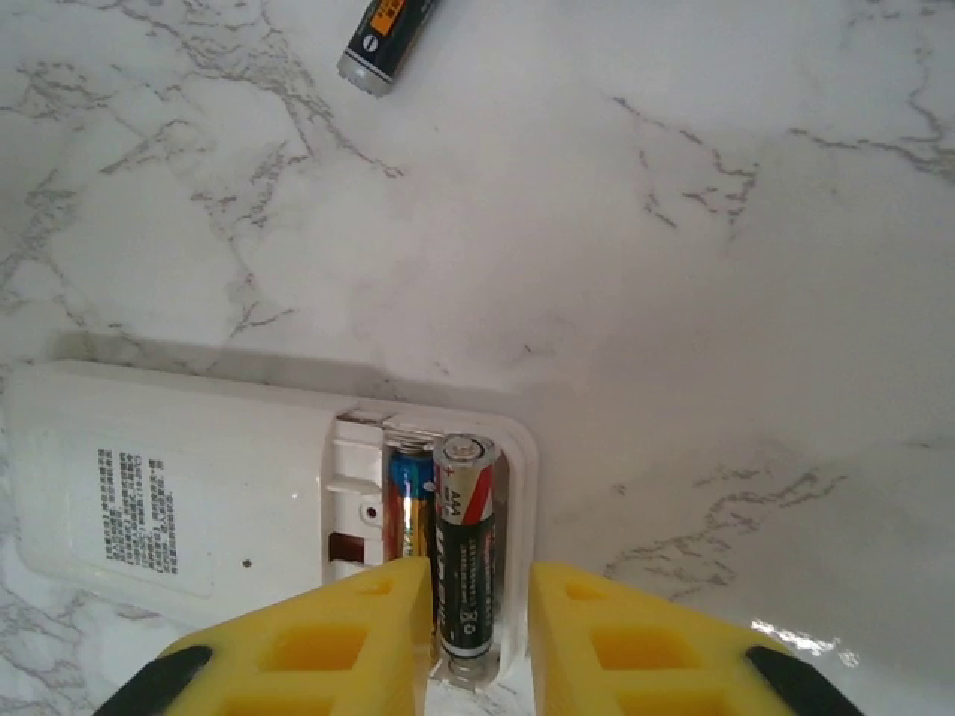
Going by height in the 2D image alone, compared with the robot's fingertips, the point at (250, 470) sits higher.
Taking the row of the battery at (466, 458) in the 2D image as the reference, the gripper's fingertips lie below it.
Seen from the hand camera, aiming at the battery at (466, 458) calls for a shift up.
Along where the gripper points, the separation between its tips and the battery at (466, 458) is 0.012m.
